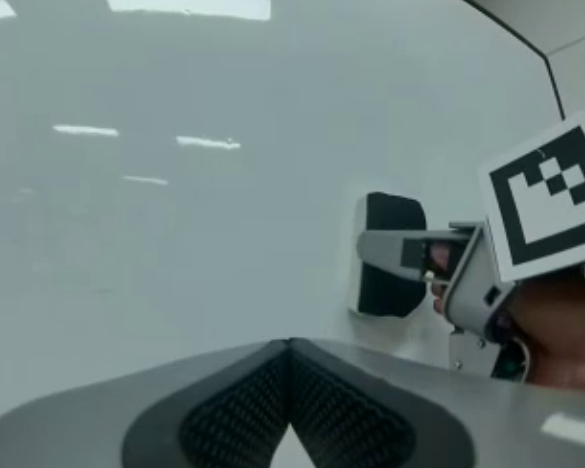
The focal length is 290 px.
Camera-to-eraser near 396,290 range (centimeters)?
25.3 centimeters.
Camera-to-pixel 83,0 range (centimeters)?
20.5 centimeters.
Camera-to-pixel 298,457 range (centimeters)?
24.0 centimeters.
Camera-to-pixel 463,156 range (centimeters)?
34.4 centimeters.
Camera-to-pixel 217,121 range (centimeters)?
24.4 centimeters.
Camera-to-pixel 313,304 range (centimeters)?
26.0 centimeters.
how far the eraser near 396,290 from pixel 217,121
Report lengths in centimeters.
22.2 centimeters.
whats closer to the camera pixel 476,215 or pixel 227,181
Pixel 227,181.
